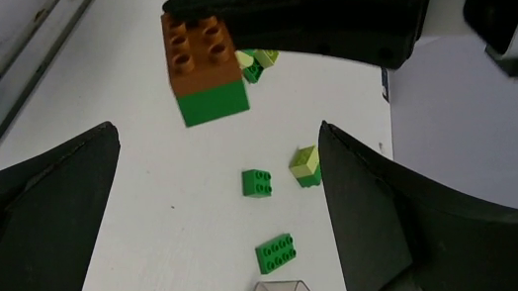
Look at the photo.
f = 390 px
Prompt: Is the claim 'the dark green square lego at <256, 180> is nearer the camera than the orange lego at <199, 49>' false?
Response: Yes

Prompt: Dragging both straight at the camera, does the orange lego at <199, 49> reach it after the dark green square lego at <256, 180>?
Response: No

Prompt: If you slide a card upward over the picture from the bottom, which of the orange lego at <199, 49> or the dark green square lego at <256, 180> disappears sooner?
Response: The dark green square lego

